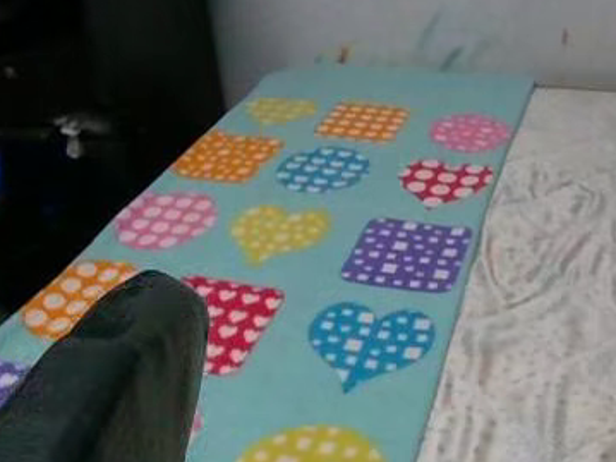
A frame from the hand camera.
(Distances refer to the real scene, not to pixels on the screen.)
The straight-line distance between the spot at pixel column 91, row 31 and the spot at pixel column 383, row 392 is 77.1 centimeters.
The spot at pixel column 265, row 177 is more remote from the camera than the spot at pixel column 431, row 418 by 40.4 centimeters.
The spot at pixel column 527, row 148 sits 102.9 centimeters from the camera.
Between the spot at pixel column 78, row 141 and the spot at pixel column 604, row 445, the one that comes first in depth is the spot at pixel column 604, row 445.
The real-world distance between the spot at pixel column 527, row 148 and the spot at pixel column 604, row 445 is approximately 57.7 centimeters.
